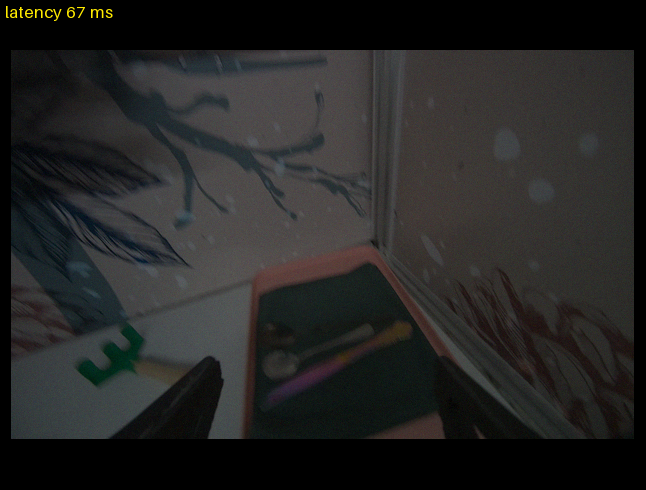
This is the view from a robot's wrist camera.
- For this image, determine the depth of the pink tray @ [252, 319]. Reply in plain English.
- Looking through the camera, the pink tray @ [252, 319] is about 35.9 centimetres away.
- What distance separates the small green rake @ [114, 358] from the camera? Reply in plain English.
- Along the camera's viewing axis, the small green rake @ [114, 358] is 31.7 centimetres out.
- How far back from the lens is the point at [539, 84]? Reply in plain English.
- Looking through the camera, the point at [539, 84] is about 22.4 centimetres away.
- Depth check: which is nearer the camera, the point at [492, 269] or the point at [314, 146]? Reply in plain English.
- Of the point at [492, 269] and the point at [314, 146], the camera is closer to the point at [492, 269].
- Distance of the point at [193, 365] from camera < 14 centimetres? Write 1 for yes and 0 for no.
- 0
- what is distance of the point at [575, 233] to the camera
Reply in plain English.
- The range from the camera to the point at [575, 233] is 22.4 centimetres.
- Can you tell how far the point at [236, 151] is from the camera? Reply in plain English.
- From the viewpoint of this photo, the point at [236, 151] is 41.2 centimetres away.
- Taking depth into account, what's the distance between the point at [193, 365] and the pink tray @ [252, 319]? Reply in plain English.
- In the real scene, the point at [193, 365] and the pink tray @ [252, 319] are separated by 9.6 centimetres, point to point.
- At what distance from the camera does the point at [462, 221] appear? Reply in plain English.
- From the viewpoint of this photo, the point at [462, 221] is 34.9 centimetres away.
